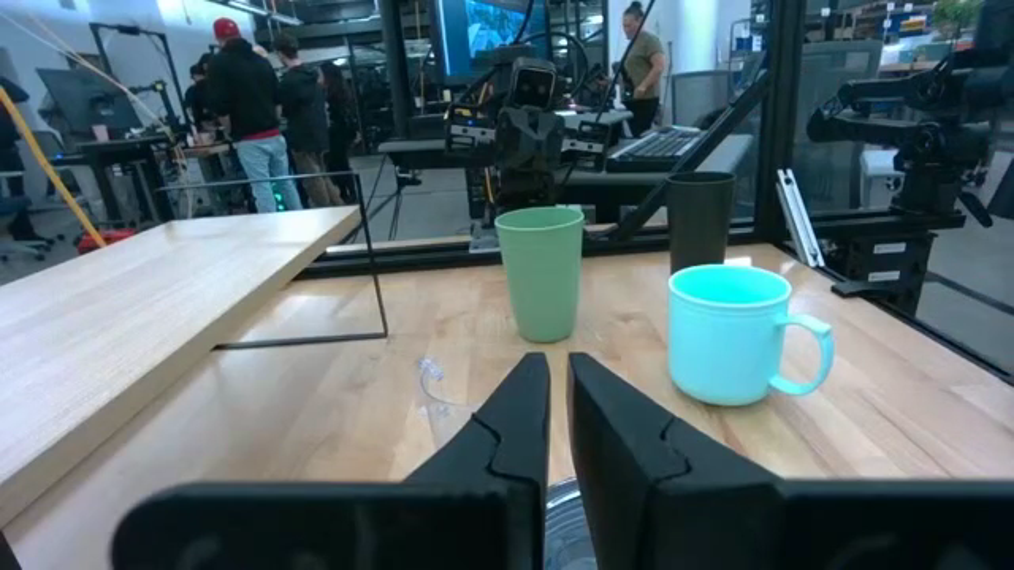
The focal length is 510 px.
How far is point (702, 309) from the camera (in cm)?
36.0
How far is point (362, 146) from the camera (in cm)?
474.9
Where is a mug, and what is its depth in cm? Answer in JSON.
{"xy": [731, 317], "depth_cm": 35.2}
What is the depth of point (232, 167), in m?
4.215
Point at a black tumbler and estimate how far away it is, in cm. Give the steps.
Pixel: (699, 190)
Endpoints: (669, 223), (729, 223)
Apparent size = 729 - 669 = 60 px
Real size: about 6.5 cm
Distance = focal length * real size / apparent size = 510 * 6.5 / 60 = 55.2 cm
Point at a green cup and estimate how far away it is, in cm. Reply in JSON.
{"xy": [544, 258], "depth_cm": 47.4}
